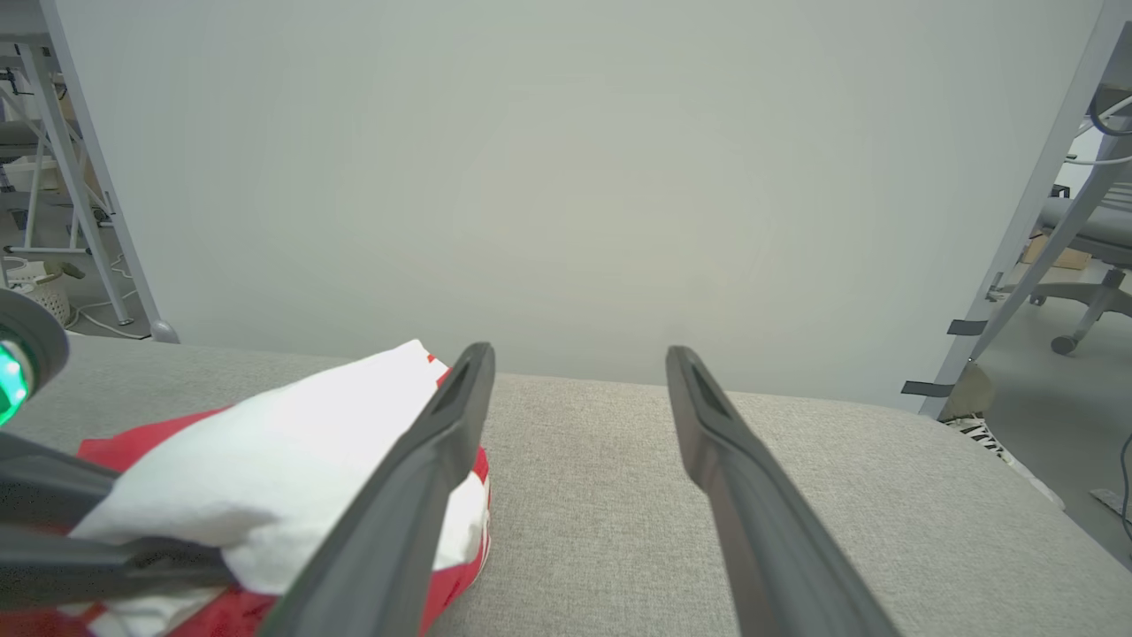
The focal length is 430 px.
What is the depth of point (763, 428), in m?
0.35
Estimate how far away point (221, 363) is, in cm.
39.1
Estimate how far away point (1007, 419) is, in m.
1.15
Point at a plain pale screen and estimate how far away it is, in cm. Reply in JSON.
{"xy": [566, 176], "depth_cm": 51.1}
